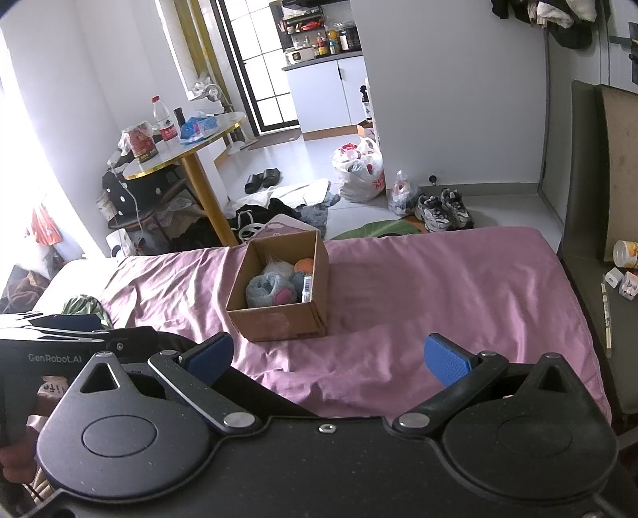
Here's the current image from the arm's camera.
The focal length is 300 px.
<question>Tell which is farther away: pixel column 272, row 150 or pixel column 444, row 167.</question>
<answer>pixel column 272, row 150</answer>
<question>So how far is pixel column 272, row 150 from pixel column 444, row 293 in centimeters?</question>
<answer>~255.5 centimeters</answer>
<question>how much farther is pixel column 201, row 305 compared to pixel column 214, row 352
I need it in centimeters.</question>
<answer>~51.8 centimeters</answer>
